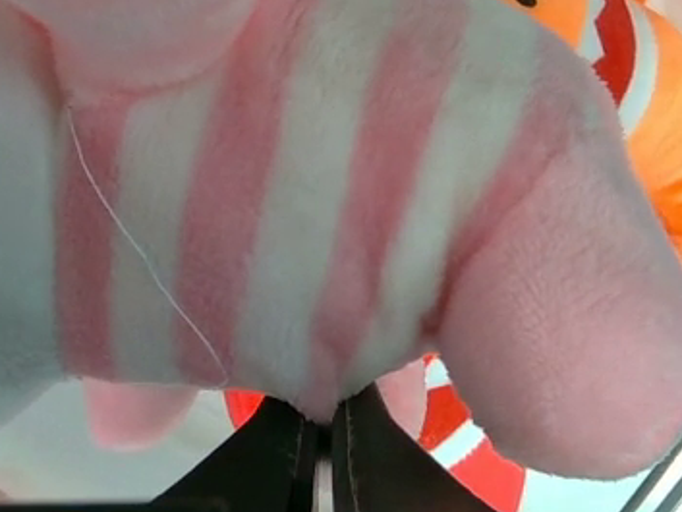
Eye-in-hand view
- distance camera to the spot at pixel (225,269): 94 millimetres
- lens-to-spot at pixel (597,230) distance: 86 millimetres
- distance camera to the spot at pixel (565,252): 86 millimetres
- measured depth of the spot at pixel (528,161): 88 millimetres
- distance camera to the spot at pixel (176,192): 90 millimetres
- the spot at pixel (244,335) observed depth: 99 millimetres
